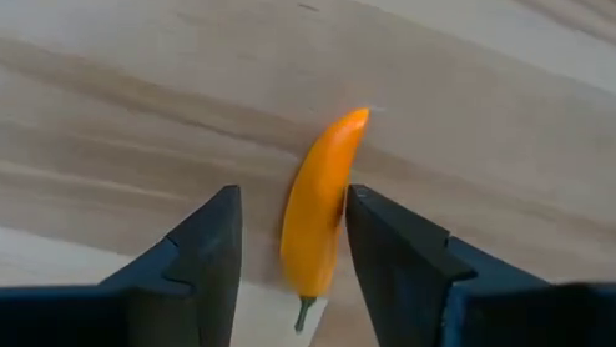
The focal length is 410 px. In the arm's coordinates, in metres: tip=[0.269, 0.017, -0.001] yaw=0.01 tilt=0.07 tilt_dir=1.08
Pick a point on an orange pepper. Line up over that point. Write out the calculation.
Orange pepper: pixel (313, 212)
Spot straight below the gripper: (304, 200)
Error right in the image ≈ 0.003 m
Error up in the image ≈ -0.003 m
Image right, in the arm's axes = (cos(yaw), sin(yaw)) = (cos(0.01), sin(0.01)) = (1.000, 0.010)
Image up, in the arm's axes = (-sin(yaw), cos(yaw)) = (-0.010, 1.000)
Move = error right × image right + error up × image up = 0.003 × (1.000, 0.010) + (-0.003) × (-0.010, 1.000) = (0.003, -0.003) m
Target = tip + move = (0.269, 0.017) + (0.003, -0.003) = (0.272, 0.014) m
Length of the move = √(0.003² + (-0.003)²) = 0.004 m
Lined up already (within 0.02 m)? 0.004 < 0.02, so yes
